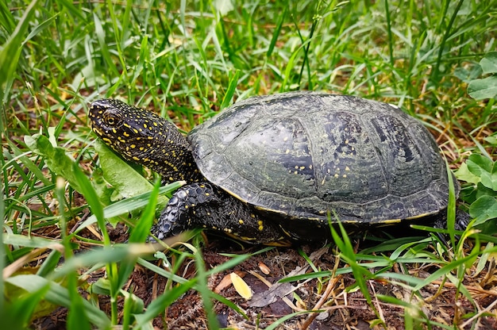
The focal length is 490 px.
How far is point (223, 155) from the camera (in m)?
0.300
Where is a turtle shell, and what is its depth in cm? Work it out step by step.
Location: (324, 158)
Edge pixels: (188, 139), (445, 174)
Span in the image = √((445 − 188)² + (174 − 139)²) = 259 px
Real span ≈ 15.7 cm
Distance = focal length × real span ÷ span in the image = 490 × 15.7 ÷ 259 = 29.7 cm
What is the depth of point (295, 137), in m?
0.294
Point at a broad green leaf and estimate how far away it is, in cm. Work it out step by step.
Location: (53, 158)
Edge pixels: (25, 136), (80, 187)
Span in the image = √((80 − 25)² + (187 − 136)²) = 75 px
Real span ≈ 4.1 cm
Distance = focal length × real span ÷ span in the image = 490 × 4.1 ÷ 75 = 26.8 cm
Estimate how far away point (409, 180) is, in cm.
29.8
